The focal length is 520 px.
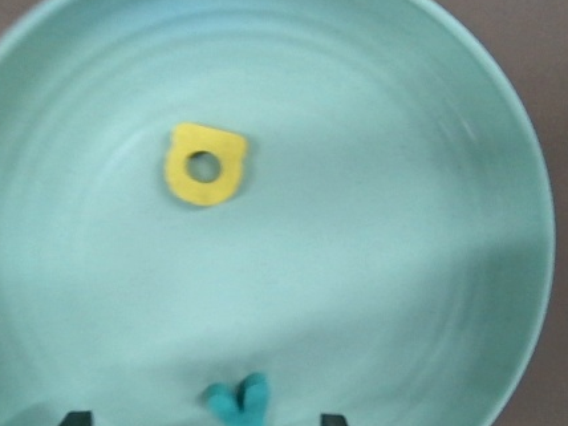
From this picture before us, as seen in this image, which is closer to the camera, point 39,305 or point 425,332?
point 39,305

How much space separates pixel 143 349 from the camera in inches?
7.11

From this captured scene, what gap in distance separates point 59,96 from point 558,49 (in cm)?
16.7

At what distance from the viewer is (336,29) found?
16.4 centimetres

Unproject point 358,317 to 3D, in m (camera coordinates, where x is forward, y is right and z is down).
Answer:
(0.189, 0.027, 0.039)

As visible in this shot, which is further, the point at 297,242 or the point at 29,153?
the point at 297,242

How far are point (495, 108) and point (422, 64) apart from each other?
2.6cm

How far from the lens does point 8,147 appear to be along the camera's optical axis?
0.502 feet

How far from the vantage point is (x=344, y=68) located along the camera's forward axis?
0.170 meters

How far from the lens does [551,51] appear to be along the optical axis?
18.7cm

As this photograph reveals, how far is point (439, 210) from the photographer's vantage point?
0.599 ft

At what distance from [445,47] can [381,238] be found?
65mm

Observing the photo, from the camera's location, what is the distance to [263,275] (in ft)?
0.597

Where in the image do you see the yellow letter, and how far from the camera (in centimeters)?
[203, 167], 17.2 centimeters

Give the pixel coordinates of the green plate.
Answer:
(413, 167)

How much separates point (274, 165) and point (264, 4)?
0.049 metres

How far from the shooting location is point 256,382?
0.185m

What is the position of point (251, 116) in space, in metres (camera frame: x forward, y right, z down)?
(0.171, -0.011, -0.031)
